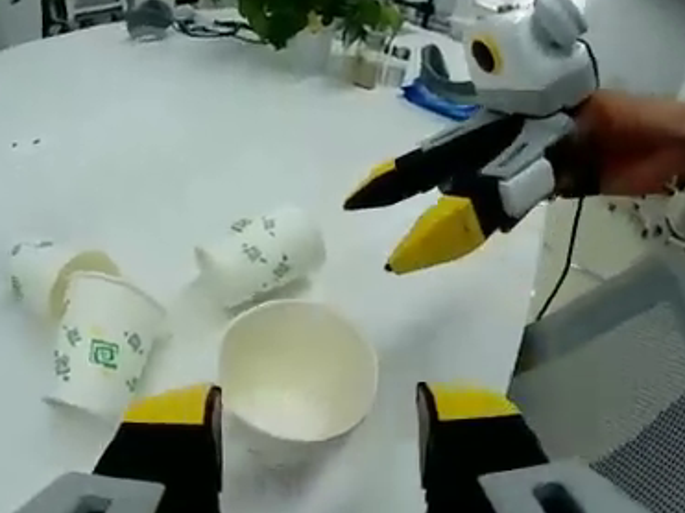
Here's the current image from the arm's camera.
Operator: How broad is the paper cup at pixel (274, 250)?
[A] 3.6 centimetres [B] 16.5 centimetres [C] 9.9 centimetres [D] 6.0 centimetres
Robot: [D] 6.0 centimetres
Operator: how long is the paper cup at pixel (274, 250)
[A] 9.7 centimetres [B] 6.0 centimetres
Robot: [A] 9.7 centimetres
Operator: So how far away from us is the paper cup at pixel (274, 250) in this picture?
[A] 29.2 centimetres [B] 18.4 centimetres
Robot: [A] 29.2 centimetres
